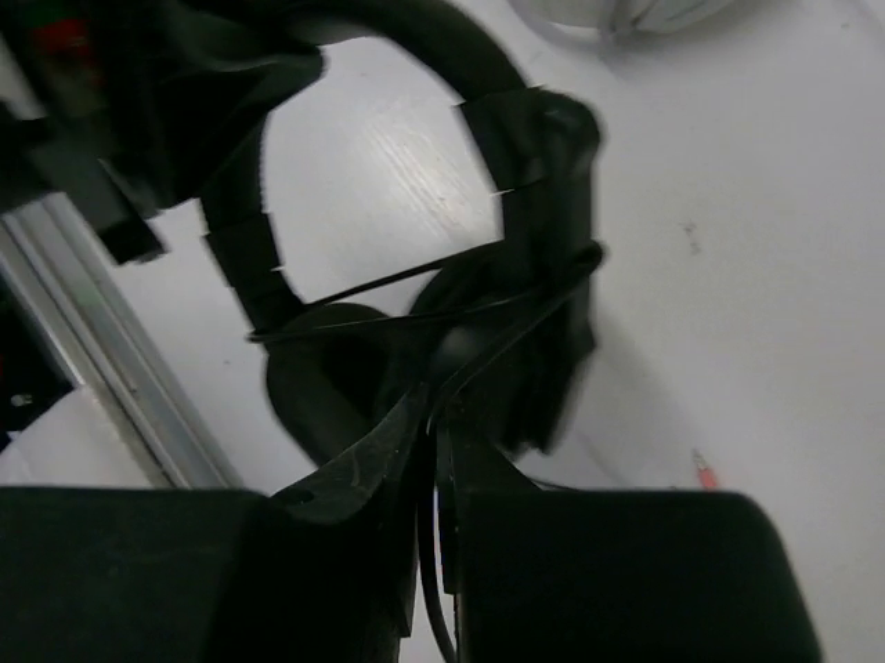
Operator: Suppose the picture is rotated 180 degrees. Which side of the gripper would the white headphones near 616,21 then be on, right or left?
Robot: Left
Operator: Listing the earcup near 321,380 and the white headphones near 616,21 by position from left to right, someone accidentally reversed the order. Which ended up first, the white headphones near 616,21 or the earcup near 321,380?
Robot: The white headphones
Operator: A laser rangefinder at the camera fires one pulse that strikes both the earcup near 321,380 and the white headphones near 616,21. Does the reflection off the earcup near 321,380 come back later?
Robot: No
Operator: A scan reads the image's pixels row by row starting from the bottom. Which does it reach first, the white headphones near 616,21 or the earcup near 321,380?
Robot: The earcup
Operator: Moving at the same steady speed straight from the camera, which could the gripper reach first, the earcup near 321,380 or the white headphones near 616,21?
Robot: The earcup
